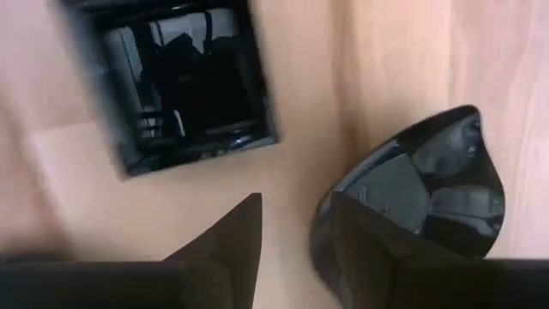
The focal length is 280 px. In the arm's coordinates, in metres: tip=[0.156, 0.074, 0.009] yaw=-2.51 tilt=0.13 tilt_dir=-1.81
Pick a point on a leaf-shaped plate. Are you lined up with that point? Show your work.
Leaf-shaped plate: at (425, 185)
Going straight down, the gripper lands at: (288, 179)
Offset right in the picture ≈ 0.054 m
Offset up in the picture ≈ 0.005 m (measured parallel to the ground, though from here the point appears below the landing spot)
Picture right, in the arm's axes = (cos(yaw), sin(yaw)) = (cos(-2.51), sin(-2.51)) = (-0.807, -0.590)
Picture up, in the arm's axes = (-sin(yaw), cos(yaw)) = (0.590, -0.807)
Move = offset right × picture right + offset up × picture up = 0.054 × (-0.807, -0.590) + 0.005 × (0.590, -0.807) = (-0.041, -0.036) m
Target = tip + move = (0.156, 0.074) + (-0.041, -0.036) = (0.115, 0.038) m
Length of the move = √((-0.041)² + (-0.036)²) = 0.055 m
Lined up (within 0.02 m)? 0.055 ≥ 0.02, so no
